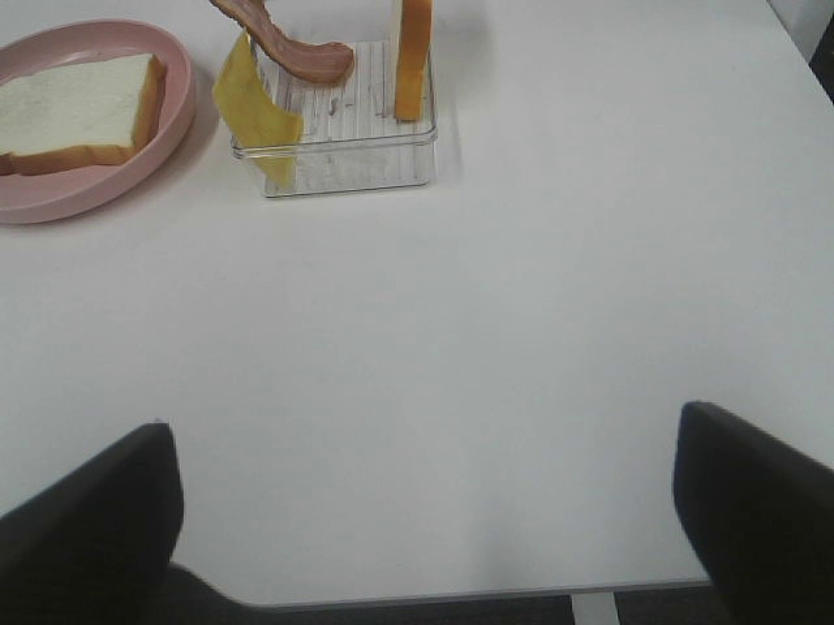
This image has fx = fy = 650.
Question: Are the gripper's fingertips right or left of the pink plate located at (50, 195) from this viewpoint?
a. right b. left
Answer: a.

Question: hey, in this photo is the pink plate located at (50, 195) on the left or right side of the cheese slice located at (409, 39)?
a. right b. left
Answer: b.

Question: Considering only the image's vertical axis, to reach the cheese slice located at (409, 39), which way does the pink plate located at (50, 195) need to move?
a. up b. down
Answer: a.

Question: In the direction the gripper is pointing, would moving 200 mm take the fingertips beyond the cheese slice located at (409, 39)?
a. No b. Yes
Answer: a.

